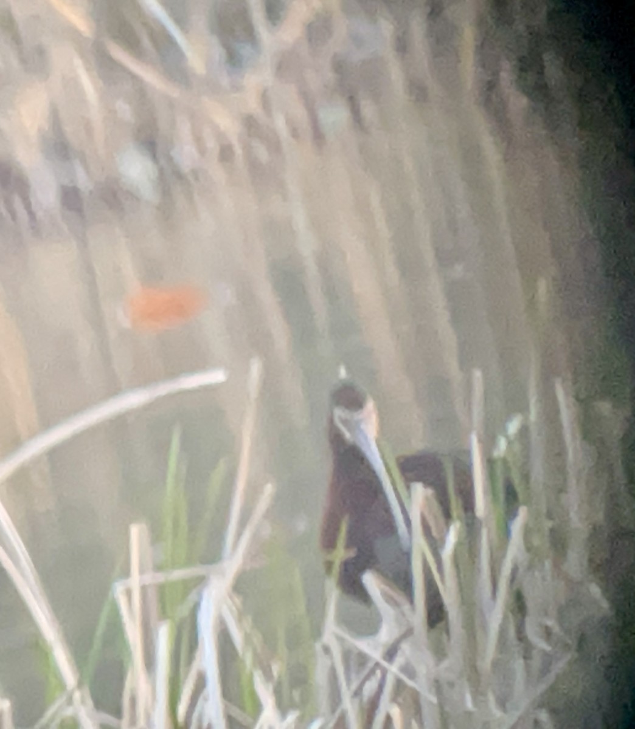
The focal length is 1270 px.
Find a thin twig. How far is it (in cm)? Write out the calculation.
Location: (244, 453)
Endpoints: (225, 558), (258, 357)
Size in pixels = √((258 - 225)² + (558 - 357)²) = 204 px
True size ≈ 16.3 cm
Depth = focal length · true size / size in pixels = 1270 · 16.3 / 204 = 101.5 cm
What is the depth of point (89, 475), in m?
0.956
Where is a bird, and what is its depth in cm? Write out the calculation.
Location: (379, 499)
Endpoints: (346, 376), (432, 626)
Size in pixels = √((432 - 346)² + (626 - 376)²) = 264 px
True size ≈ 22.2 cm
Depth = focal length · true size / size in pixels = 1270 · 22.2 / 264 = 106.8 cm
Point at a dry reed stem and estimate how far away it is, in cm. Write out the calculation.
Location: (573, 482)
Endpoints: (561, 378), (580, 578)
Size in pixels = √((580 - 561)² + (578 - 378)²) = 201 px
True size ≈ 18.4 cm
Depth = focal length · true size / size in pixels = 1270 · 18.4 / 201 = 116.3 cm
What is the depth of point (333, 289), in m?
1.046
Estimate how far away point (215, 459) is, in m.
1.000
